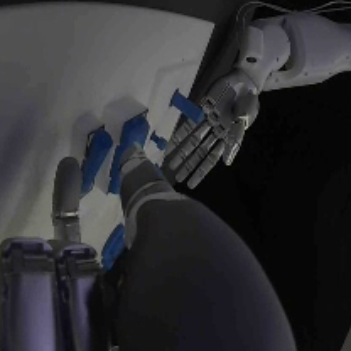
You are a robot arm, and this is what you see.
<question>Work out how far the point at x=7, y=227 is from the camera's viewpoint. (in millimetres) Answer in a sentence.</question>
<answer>In this image, the depth of the point at x=7, y=227 is roughly 120 millimeters.</answer>
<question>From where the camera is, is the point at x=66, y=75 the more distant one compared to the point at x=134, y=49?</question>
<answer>No.</answer>
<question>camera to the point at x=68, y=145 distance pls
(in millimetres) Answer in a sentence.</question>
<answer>The camera sees the point at x=68, y=145 at a depth of 149 millimeters.</answer>
